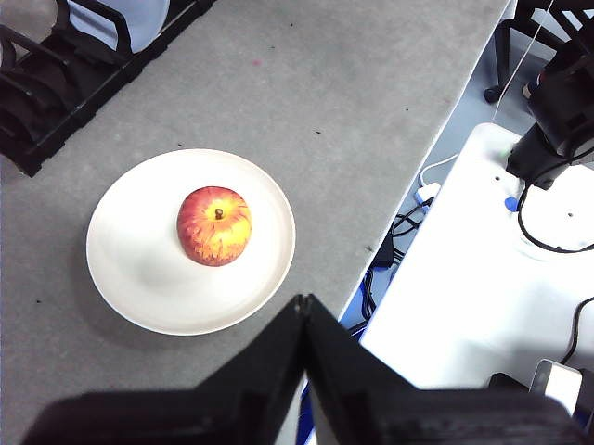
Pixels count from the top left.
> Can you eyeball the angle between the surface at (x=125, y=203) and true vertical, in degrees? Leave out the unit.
64
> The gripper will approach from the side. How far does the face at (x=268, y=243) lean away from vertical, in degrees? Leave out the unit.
84
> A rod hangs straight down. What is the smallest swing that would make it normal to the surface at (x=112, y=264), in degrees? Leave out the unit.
20
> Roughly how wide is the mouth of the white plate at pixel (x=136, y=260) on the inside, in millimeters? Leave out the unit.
184
